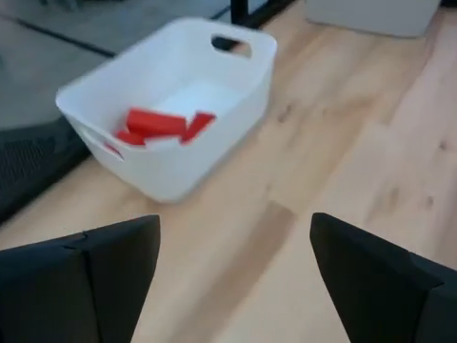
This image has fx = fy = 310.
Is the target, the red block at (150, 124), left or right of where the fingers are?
left
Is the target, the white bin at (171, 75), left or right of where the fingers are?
left
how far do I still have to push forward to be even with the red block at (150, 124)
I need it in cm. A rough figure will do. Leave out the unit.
24
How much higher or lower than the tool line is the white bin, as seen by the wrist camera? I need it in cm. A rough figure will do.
up by 4
